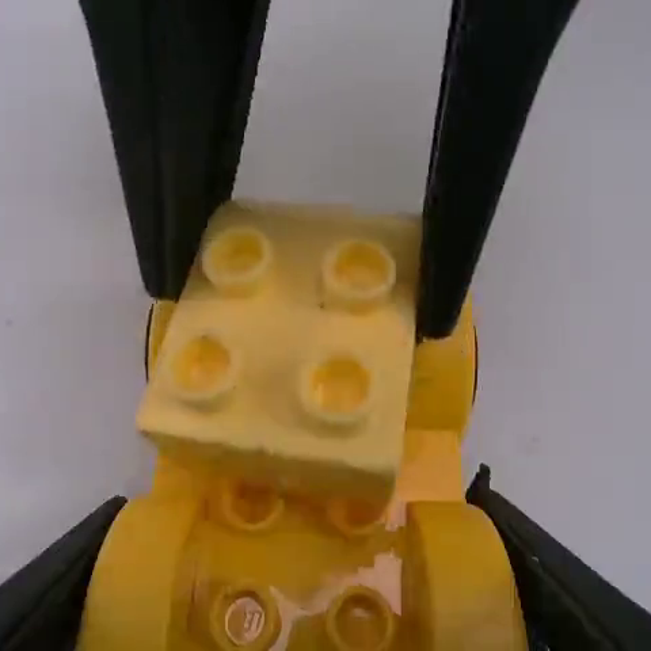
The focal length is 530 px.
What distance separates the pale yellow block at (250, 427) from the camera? 7.1 cm
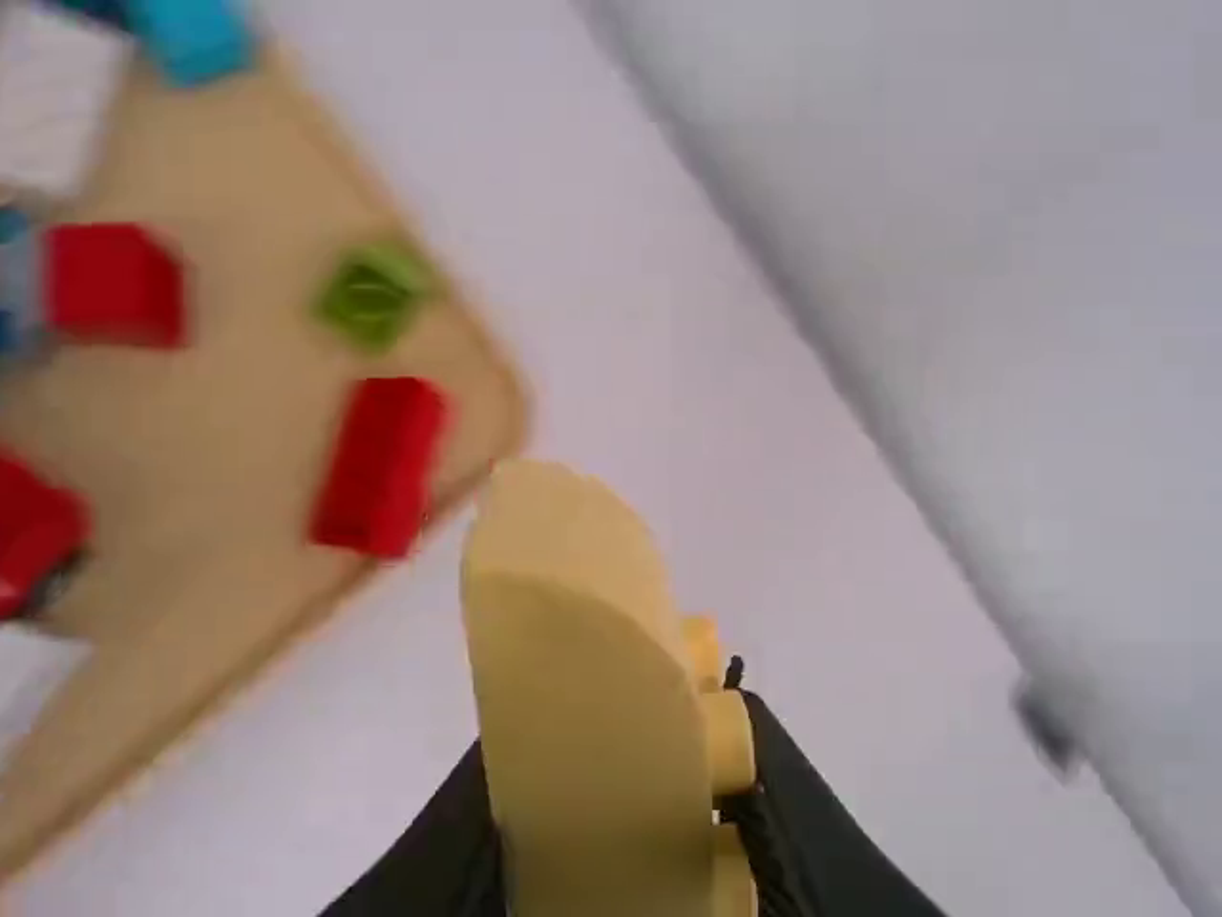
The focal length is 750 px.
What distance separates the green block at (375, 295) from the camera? 28.0 cm
